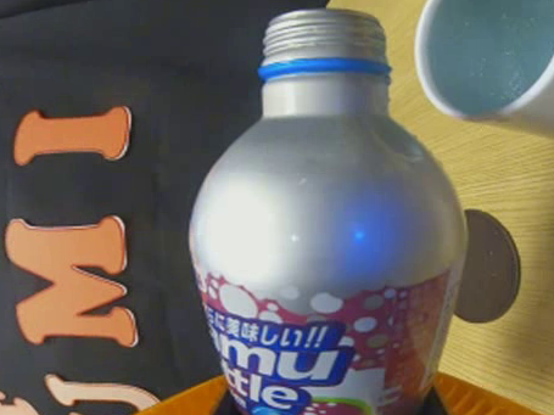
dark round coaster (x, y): (490, 268)
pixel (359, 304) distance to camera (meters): 0.078
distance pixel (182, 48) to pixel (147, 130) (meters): 0.187
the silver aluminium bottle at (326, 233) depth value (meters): 0.076
